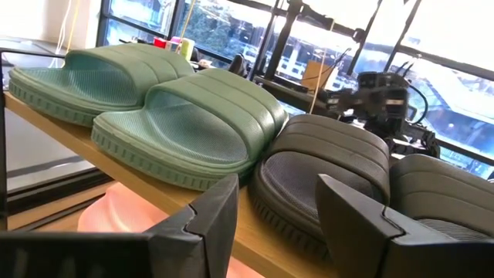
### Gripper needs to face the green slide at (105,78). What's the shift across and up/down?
The offset is 13.7 cm to the left and 3.3 cm up.

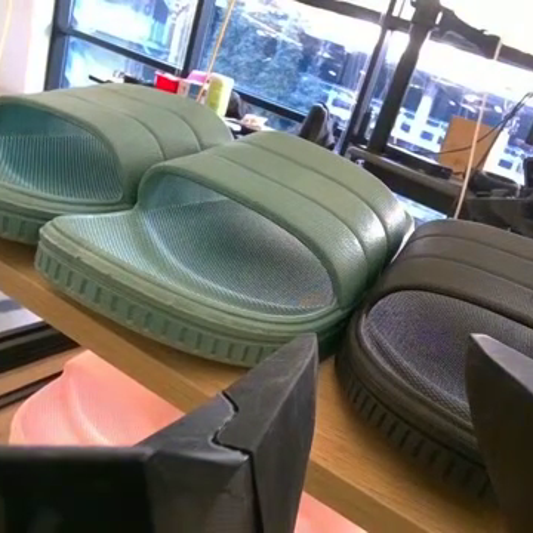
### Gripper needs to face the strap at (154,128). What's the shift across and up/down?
The offset is 9.8 cm to the left and 4.2 cm up.

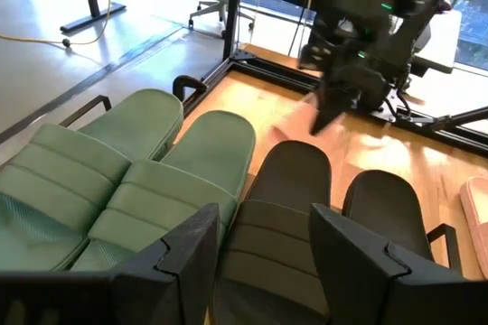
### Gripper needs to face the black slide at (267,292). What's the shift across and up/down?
The offset is 0.8 cm to the right and 8.9 cm down.

